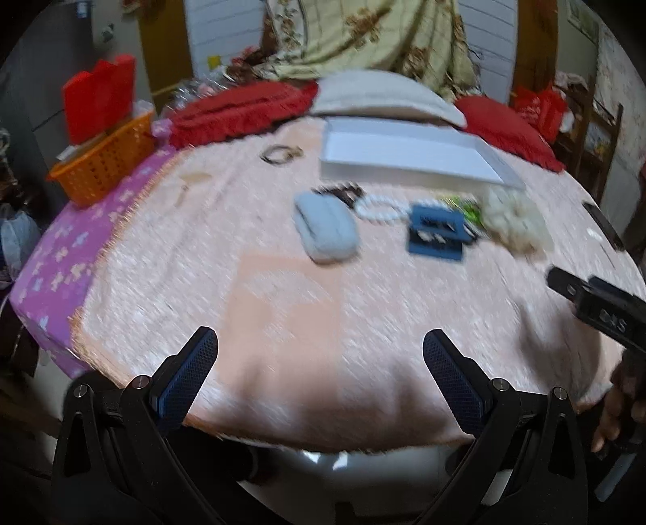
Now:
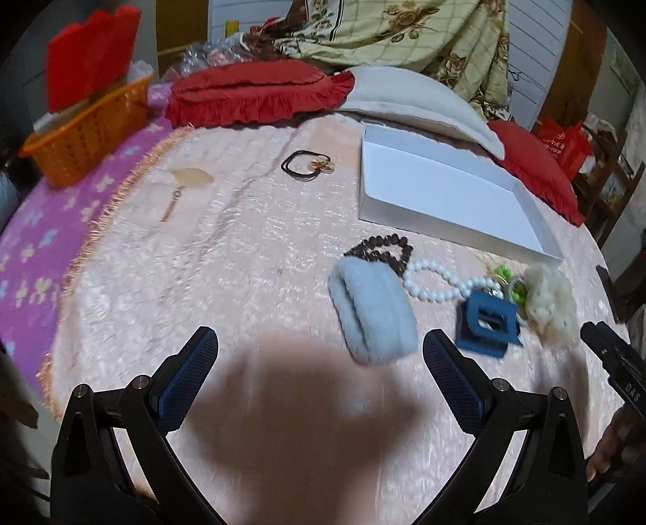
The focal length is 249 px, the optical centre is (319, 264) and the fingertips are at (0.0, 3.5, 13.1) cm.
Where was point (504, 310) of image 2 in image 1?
[450, 217]
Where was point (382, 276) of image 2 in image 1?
[326, 200]
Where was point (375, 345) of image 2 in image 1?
[321, 241]
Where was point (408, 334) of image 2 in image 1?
[348, 232]
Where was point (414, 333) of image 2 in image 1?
[354, 232]
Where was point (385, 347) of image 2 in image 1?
[327, 239]
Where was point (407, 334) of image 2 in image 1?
[347, 232]
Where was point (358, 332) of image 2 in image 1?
[311, 240]
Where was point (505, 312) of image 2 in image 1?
[451, 219]
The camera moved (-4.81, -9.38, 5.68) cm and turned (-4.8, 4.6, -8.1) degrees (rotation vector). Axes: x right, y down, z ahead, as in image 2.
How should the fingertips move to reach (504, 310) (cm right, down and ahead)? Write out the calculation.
Match in image 1: (450, 217)
Lens distortion: too large to triangulate
Estimated depth ≈ 18.3 cm
Right of the camera ≈ 17.3 cm
Down from the camera ≈ 4.3 cm
From the fingertips = (right, down, depth) - fingertips = (17.3, 4.3, 18.3) - (0.0, 3.5, 13.1) = (17.3, 0.8, 5.2) cm
Would the fingertips close on that exact spot? no
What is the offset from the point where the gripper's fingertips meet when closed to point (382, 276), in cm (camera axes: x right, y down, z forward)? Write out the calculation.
Match in image 1: (326, 200)
Lens distortion: small
With the camera's turn undone = (326, 200) rotated by (4.8, -4.6, 8.1) degrees = (317, 178)
Disparity in y = 178 - 276 = -98 px
Pixels from centre = 178 - 264 = -86 px
Depth = (focal length * move down - pixels from centre * move ahead) / disparity = (249 * (-9.38) - (-86) * 5.68) / (-98) = (-2335.62 - (-488.48)) / (-98) = -1847.14 / (-98) = 18.8 cm
Right of the camera = (x - centre x) * depth / focal length = (382 - 319) * 18.8 / 249 = 4.8 cm
Down from the camera = (y - centre y) * depth / focal length = (276 - 264) * 18.8 / 249 = 0.9 cm
From the fingertips = (right, down, depth) - fingertips = (4.8, 0.9, 18.8) - (0.0, 3.5, 13.1) = (4.8, -2.6, 5.7) cm
Would the fingertips close on that exact spot? no
